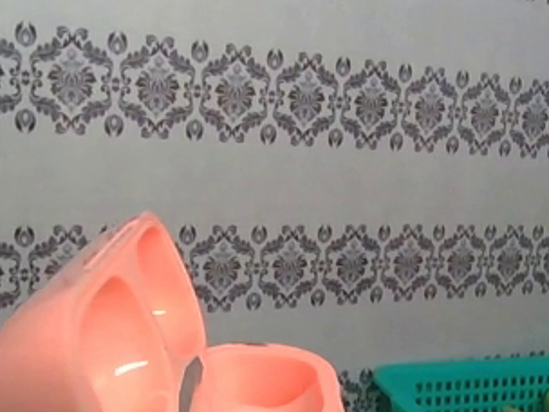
The spot at (315, 121) has a depth from the camera of 57.1 centimeters.
Looking at the spot at (445, 89) and the spot at (546, 344), what sits nearer the lens is the spot at (445, 89).
The spot at (409, 89) is farther from the camera than the spot at (188, 49) by 8.7 centimeters.
